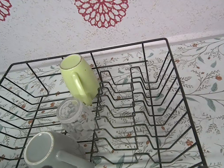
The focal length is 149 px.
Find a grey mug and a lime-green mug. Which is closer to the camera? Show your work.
Grey mug: pixel (52, 156), depth ≈ 24.3 cm
Lime-green mug: pixel (79, 76), depth ≈ 36.2 cm
Depths: 24.3 < 36.2
Closer: grey mug
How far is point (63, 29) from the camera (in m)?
0.532
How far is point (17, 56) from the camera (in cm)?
60.8
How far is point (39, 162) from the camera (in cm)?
23.5
